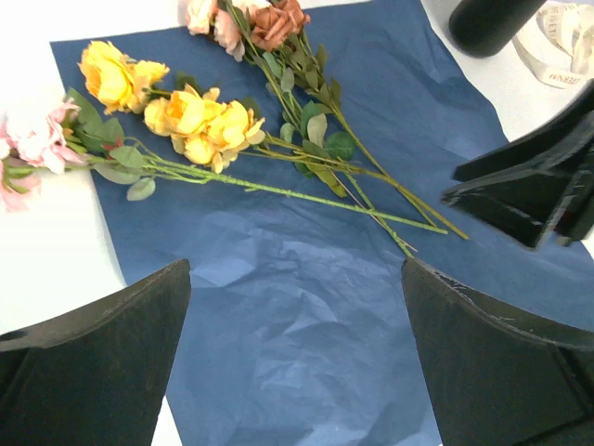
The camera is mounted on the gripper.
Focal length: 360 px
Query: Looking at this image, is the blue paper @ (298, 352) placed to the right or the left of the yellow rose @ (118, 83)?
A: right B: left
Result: A: right
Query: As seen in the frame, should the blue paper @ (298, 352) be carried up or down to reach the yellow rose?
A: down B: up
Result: B: up
